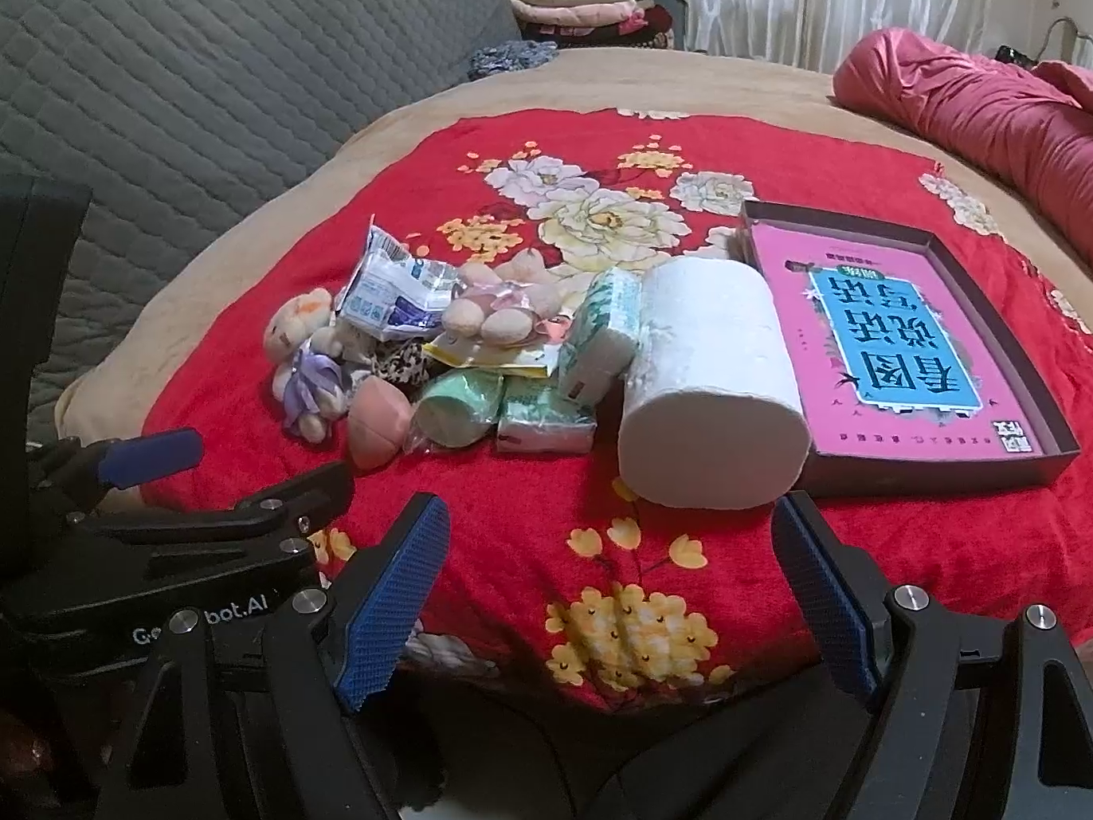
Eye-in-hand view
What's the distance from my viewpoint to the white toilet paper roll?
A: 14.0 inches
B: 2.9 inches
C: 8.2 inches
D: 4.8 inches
C

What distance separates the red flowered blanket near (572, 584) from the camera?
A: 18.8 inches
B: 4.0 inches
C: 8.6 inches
C

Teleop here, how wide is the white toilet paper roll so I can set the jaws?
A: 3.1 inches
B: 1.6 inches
A

